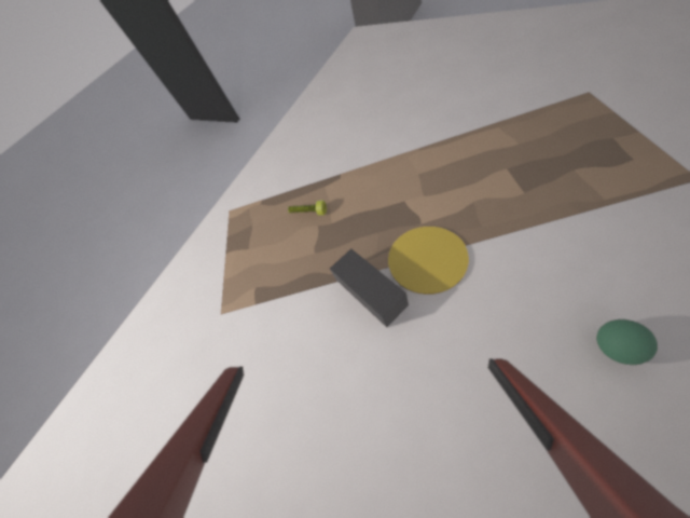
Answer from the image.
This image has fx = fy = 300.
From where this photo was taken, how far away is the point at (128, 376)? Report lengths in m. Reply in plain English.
The camera sees the point at (128, 376) at a depth of 0.406 m.
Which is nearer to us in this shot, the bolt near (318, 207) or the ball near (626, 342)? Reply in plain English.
In the depth comparison of the bolt near (318, 207) and the ball near (626, 342), the closer one is the ball.
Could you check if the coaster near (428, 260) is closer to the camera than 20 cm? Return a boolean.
False
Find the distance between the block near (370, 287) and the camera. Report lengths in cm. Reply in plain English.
Relative to the camera, the block near (370, 287) sits at a depth of 33.9 cm.
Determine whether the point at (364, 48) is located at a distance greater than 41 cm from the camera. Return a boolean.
True
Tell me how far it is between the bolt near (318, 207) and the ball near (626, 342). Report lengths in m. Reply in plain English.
Straight-line distance, the bolt near (318, 207) to the ball near (626, 342): 0.374 m.
